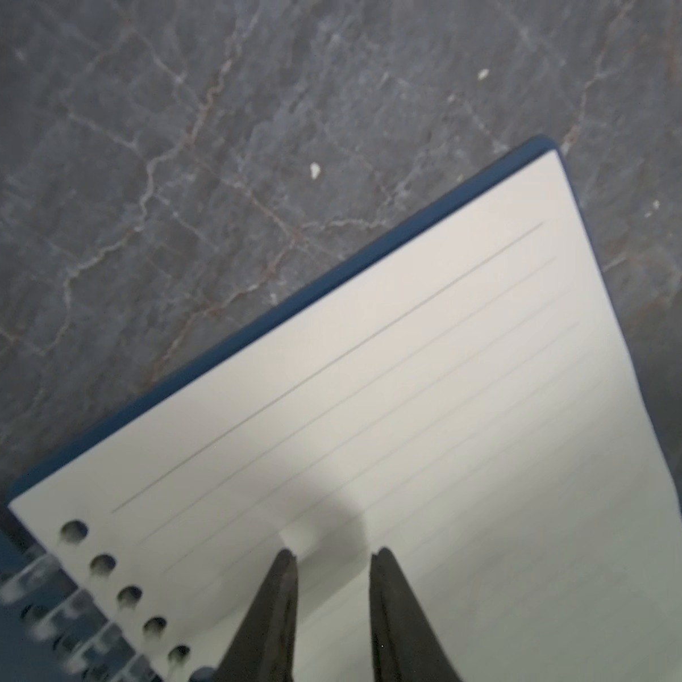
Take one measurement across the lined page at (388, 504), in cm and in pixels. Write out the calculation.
Actual span ~ 15.7 cm
Edge pixels: (100, 605), (646, 414)
Span in pixels = sqrt((646 - 100)**2 + (605 - 414)**2) = 578 px
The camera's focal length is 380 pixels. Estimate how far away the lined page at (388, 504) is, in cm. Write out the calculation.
Depth = focal length * actual span / span in pixels = 380 * 15.7 / 578 = 10.3 cm
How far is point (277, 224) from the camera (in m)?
0.086
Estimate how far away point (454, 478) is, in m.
0.105
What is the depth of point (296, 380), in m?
0.091
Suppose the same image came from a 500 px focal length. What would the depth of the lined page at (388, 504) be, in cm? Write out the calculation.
Depth = focal length * actual span / span in pixels = 500 * 15.7 / 578 = 13.6 cm
